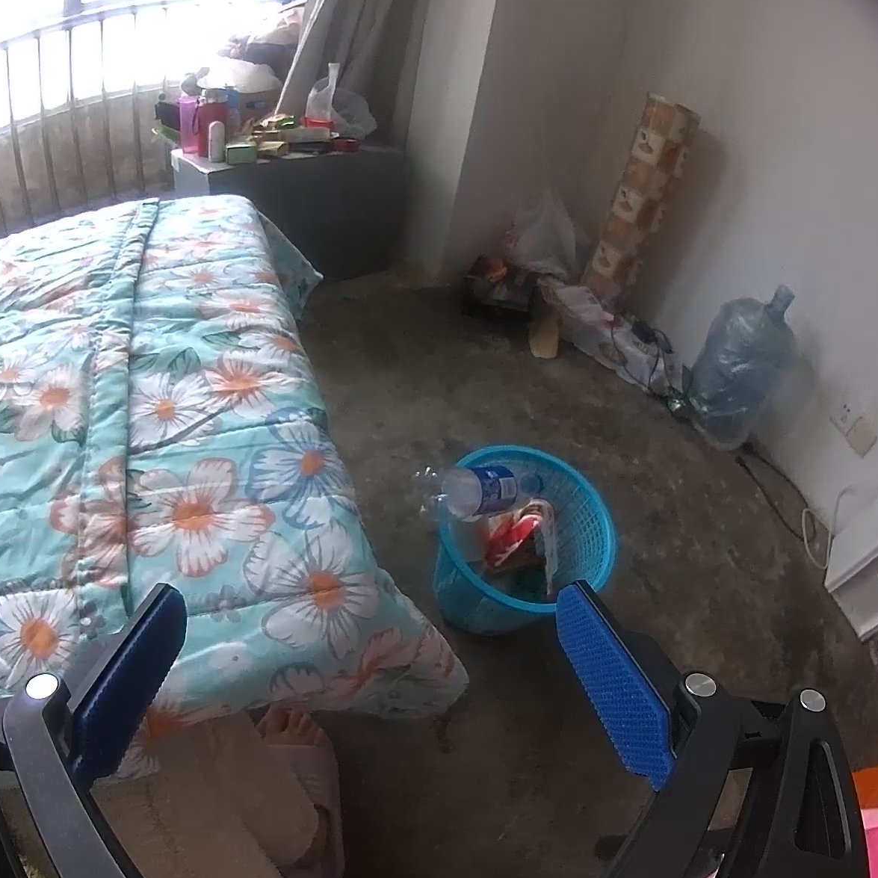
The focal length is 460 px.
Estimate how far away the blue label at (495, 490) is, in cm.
60.0
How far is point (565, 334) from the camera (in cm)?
119.7
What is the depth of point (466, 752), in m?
0.570
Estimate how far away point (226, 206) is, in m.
0.472
